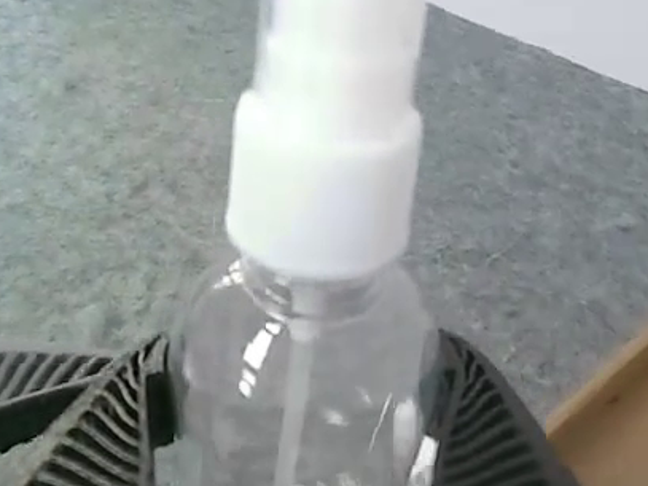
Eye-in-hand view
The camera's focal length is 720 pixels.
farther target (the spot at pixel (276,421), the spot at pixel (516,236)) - The spot at pixel (516,236)
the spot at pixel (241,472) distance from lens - 122 millimeters
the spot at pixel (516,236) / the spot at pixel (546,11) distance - 226 millimeters
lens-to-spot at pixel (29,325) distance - 384 millimeters
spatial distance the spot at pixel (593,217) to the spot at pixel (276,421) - 401 millimeters
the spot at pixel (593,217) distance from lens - 469 millimeters
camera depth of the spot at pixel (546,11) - 576 millimeters
